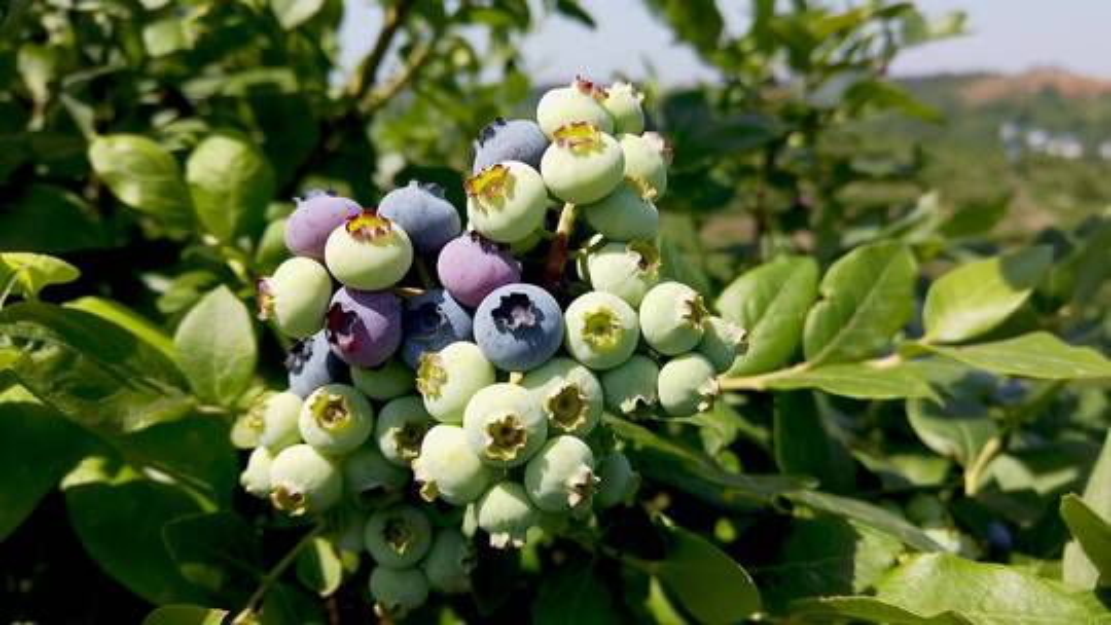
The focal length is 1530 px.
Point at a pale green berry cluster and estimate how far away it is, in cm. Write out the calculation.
Position in the image: (507, 371)
Edge pixels: (338, 547), (667, 153)
Apparent size = √((667 − 338)² + (547 − 153)²) = 513 px
Physical size ≈ 8.0 cm
Depth = focal length × physical size / apparent size = 1530 × 8.0 / 513 = 23.9 cm
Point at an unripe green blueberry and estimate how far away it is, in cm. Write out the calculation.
Position in the image: (369, 251)
Edge pixels: (326, 251), (412, 253)
Apparent size = √((412 − 326)² + (253 − 251)²) = 86 px
Physical size ≈ 1.3 cm
Depth = focal length × physical size / apparent size = 1530 × 1.3 / 86 = 23.1 cm
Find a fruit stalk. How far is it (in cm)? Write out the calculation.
Position in the image: (560, 245)
Edge pixels: (550, 284), (570, 204)
Apparent size = √((570 − 550)² + (284 − 204)²) = 82 px
Physical size ≈ 1.3 cm
Depth = focal length × physical size / apparent size = 1530 × 1.3 / 82 = 24.3 cm
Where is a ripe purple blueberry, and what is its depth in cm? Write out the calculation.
Position in the image: (519, 327)
Edge pixels: (476, 342), (562, 313)
Apparent size = √((562 − 476)² + (342 − 313)²) = 91 px
Physical size ≈ 1.4 cm
Depth = focal length × physical size / apparent size = 1530 × 1.4 / 91 = 23.5 cm
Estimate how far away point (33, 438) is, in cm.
27.9
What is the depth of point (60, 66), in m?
0.380
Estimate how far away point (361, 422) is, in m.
0.246
